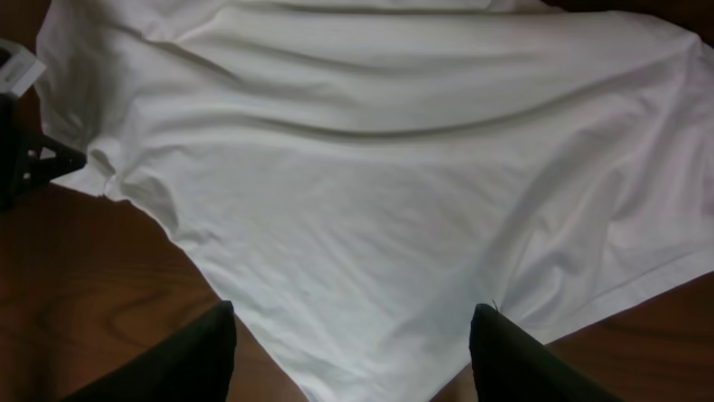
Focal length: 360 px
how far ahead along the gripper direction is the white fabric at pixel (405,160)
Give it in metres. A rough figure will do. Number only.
0.24

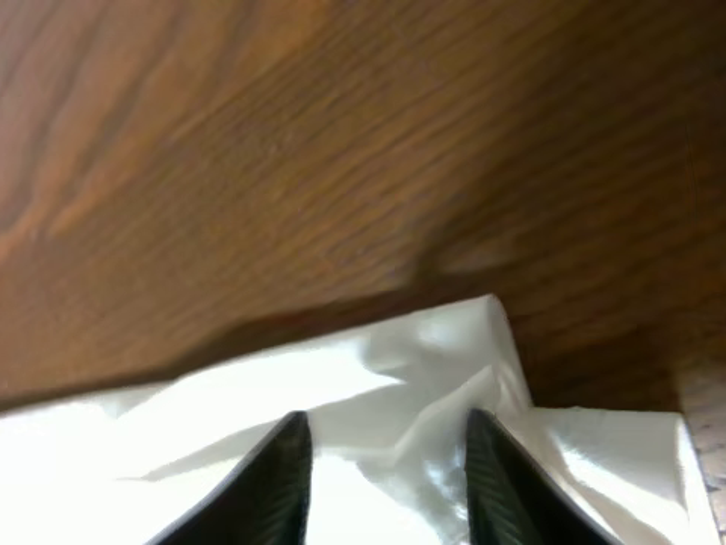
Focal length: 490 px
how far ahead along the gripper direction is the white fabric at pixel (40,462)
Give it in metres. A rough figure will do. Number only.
0.09

